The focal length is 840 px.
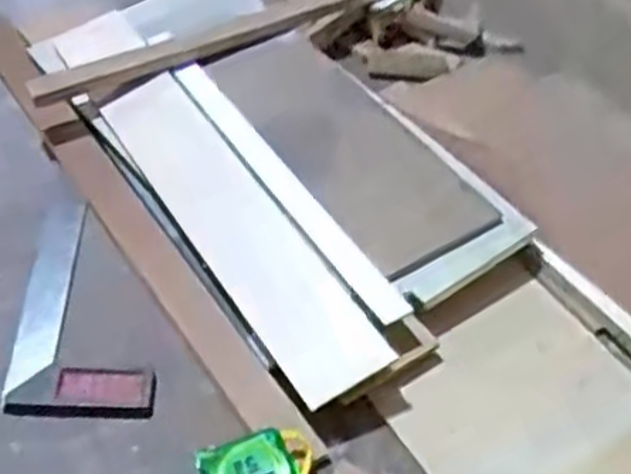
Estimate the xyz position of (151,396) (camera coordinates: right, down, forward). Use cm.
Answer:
(-13.9, 13.5, 69.7)

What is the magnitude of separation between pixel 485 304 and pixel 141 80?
1.425 ft

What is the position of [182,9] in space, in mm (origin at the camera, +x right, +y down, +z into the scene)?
(-166, -280, 1055)

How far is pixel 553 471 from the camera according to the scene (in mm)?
679

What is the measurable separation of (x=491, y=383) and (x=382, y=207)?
21.8 cm

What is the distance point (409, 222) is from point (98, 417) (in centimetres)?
35.0

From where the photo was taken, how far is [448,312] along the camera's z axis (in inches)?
30.75

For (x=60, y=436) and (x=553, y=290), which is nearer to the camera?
(x=60, y=436)

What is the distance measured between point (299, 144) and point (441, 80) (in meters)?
0.213

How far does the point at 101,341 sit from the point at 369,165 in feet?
1.123

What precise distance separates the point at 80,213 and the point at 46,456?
26.3 centimetres

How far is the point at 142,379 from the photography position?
70.8 cm

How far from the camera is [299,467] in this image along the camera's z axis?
659 millimetres

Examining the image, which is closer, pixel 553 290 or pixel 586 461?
pixel 586 461

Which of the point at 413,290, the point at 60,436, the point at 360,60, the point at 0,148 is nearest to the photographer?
the point at 60,436

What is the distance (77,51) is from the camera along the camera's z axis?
1.020 metres

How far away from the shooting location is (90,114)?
90.8cm

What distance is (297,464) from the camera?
0.659 m

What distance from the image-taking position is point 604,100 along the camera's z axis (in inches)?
39.79

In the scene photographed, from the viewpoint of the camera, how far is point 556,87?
3.398 ft

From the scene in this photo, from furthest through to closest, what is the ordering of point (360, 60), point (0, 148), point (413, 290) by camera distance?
point (360, 60) > point (0, 148) > point (413, 290)

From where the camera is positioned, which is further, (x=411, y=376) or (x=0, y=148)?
(x=0, y=148)

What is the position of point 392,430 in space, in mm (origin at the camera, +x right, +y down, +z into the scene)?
(63, 161, 696)
